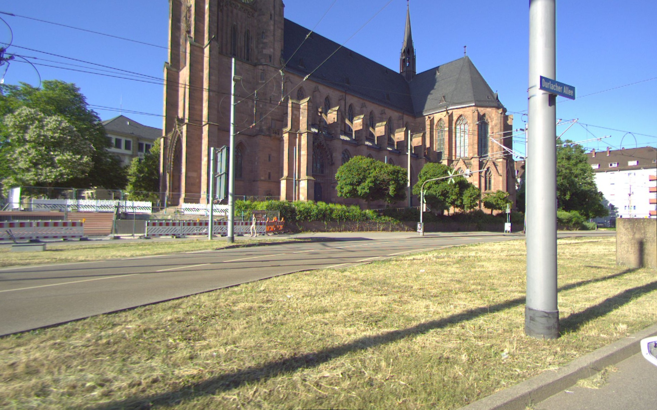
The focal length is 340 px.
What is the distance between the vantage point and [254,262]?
1102cm

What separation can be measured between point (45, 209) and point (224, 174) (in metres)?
16.1

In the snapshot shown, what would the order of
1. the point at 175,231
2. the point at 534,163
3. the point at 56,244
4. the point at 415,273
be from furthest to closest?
the point at 175,231 > the point at 56,244 > the point at 415,273 > the point at 534,163

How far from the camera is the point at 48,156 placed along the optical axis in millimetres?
38858

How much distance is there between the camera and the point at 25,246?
45.9ft

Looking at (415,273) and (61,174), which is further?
(61,174)

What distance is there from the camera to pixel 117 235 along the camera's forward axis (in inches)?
820

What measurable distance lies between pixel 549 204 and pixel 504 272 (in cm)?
645

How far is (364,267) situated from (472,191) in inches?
1330

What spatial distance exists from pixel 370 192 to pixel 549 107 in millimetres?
33159

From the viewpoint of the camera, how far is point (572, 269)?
412 inches

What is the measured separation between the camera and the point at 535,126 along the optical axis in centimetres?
401

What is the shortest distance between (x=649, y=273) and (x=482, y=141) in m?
54.3

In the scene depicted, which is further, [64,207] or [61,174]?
[61,174]

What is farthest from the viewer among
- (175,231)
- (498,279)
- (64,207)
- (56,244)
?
(64,207)

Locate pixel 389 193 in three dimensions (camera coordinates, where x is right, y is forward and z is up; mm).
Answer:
(6050, 34792, 1386)

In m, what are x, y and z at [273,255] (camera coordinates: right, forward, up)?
(-2.28, 13.24, -1.81)

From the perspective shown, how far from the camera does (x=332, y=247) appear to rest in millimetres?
17028

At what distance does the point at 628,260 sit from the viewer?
11.4 metres

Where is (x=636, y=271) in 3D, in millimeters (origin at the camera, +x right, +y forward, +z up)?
(8923, 9831, -1794)

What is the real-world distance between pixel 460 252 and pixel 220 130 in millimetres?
34100

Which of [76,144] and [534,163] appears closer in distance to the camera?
[534,163]

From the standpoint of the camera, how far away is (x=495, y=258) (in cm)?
1360
